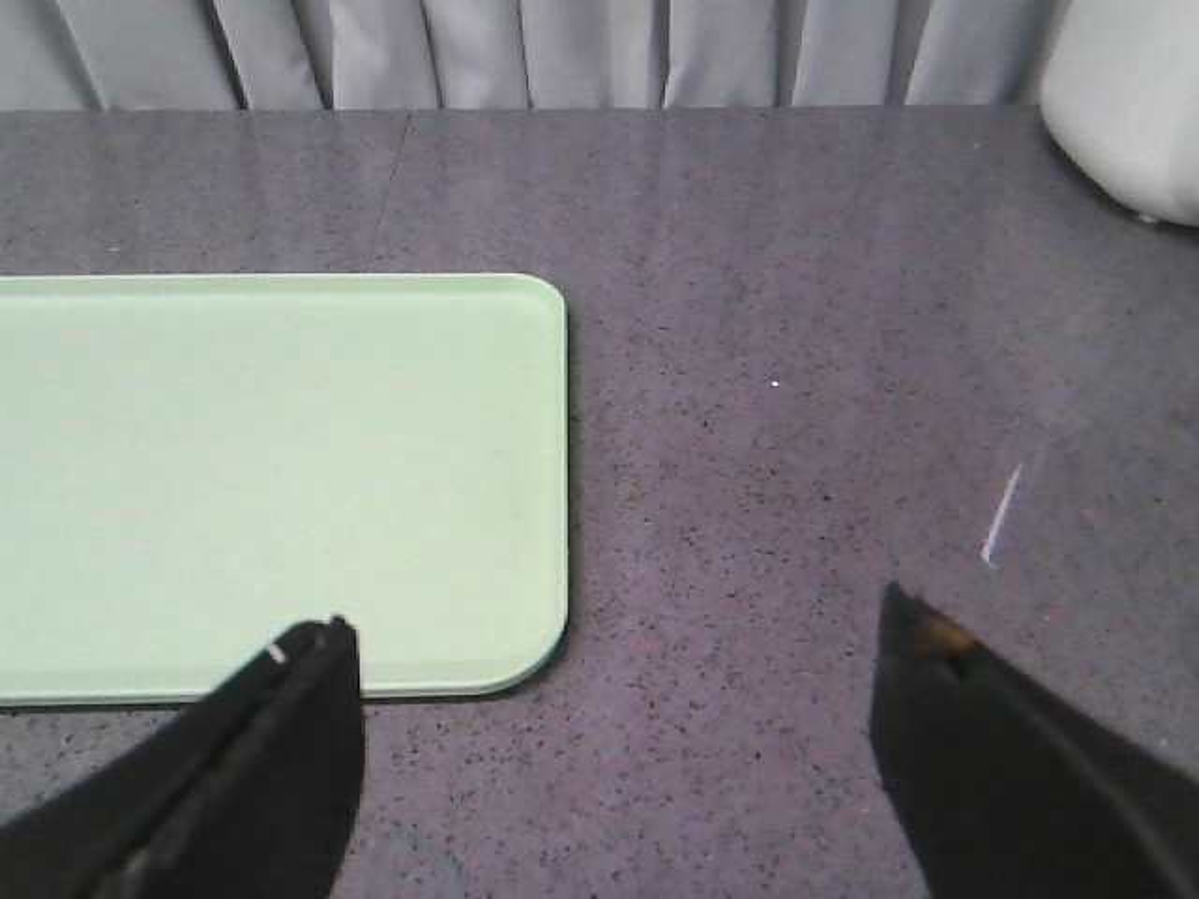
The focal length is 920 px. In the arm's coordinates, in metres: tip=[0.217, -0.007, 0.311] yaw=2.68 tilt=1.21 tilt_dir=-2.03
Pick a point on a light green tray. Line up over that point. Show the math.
Light green tray: at (244, 454)
Spot straight below the gripper: below the image
Gap right in the image ~ -0.170 m
Gap up in the image ~ 0.249 m
Image right, in the arm's axes = (cos(yaw), sin(yaw)) = (cos(2.68), sin(2.68)) = (-0.895, 0.445)
Image up, in the arm's axes = (-sin(yaw), cos(yaw)) = (-0.445, -0.895)
Move = gap right * image right + gap up * image up = -0.170 * (-0.895, 0.445) + 0.249 * (-0.445, -0.895) = (0.041, -0.299) m
Target = tip + move = (0.217, -0.007) + (0.041, -0.299) = (0.258, -0.306) m
Distance to move = sqrt(0.041**2 + (-0.299)**2) = 0.302 m
Lined up before moving (within 0.02 m)? 0.302 >= 0.02, so no
